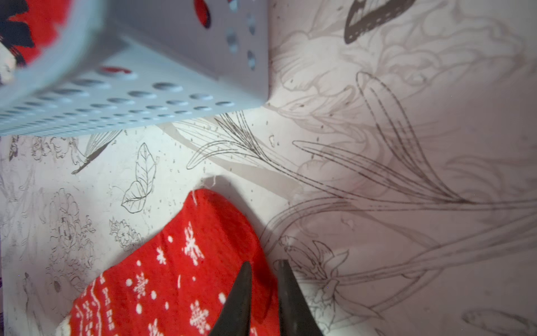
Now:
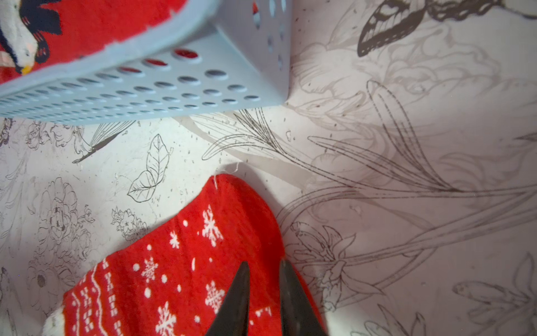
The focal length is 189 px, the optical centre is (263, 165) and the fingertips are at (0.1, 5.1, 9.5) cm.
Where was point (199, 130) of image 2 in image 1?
[182, 137]
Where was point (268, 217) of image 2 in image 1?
[249, 234]
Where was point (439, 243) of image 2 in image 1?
[446, 263]
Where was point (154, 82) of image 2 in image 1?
[106, 98]
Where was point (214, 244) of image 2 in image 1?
[196, 263]
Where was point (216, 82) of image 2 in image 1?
[172, 93]
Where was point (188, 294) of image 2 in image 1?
[174, 312]
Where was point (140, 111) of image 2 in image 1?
[118, 122]
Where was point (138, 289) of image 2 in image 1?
[131, 305]
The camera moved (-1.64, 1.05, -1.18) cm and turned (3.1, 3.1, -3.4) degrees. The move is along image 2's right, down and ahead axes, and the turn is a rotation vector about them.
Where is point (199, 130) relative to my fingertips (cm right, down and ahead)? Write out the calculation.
Match in image 1: (182, 137)
Lens distortion: small
With the camera's turn undone = (182, 137) rotated by (-3.1, -3.1, 3.4) degrees = (172, 142)
Disparity in x = 172 - 199 = -27 px
Pixels from centre = 172 - 263 = -91 px
Depth = (focal length * move right - pixels from centre * move ahead) / disparity = (189 * (-1.64) - (-91) * (-1.18)) / (-27) = (-309.96 - 107.38) / (-27) = -417.34 / (-27) = 15.5 cm
Right of the camera ~ -5.2 cm
Down from the camera ~ -2.6 cm
From the fingertips = (right, down, depth) - fingertips = (-5.2, -2.6, 15.5) - (0.1, 5.1, 9.5) = (-5.3, -7.7, 6.0) cm
Between the fingers? no
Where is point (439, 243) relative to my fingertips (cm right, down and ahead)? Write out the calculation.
Match in image 1: (446, 263)
Lens distortion: small
With the camera's turn undone = (446, 263) rotated by (-3.1, -3.1, 3.4) degrees = (426, 281)
Disparity in y = 281 - 243 = 38 px
Pixels from centre = 281 - 165 = 116 px
Depth = (focal length * move down - pixels from centre * move ahead) / disparity = (189 * 1.05 - 116 * (-1.18)) / 38 = (198.45 - (-136.88)) / 38 = 335.33 / 38 = 8.8 cm
Right of the camera ~ 8.2 cm
Down from the camera ~ 3.4 cm
From the fingertips = (right, down, depth) - fingertips = (8.2, 3.4, 8.8) - (0.1, 5.1, 9.5) = (8.1, -1.7, -0.7) cm
Between the fingers? no
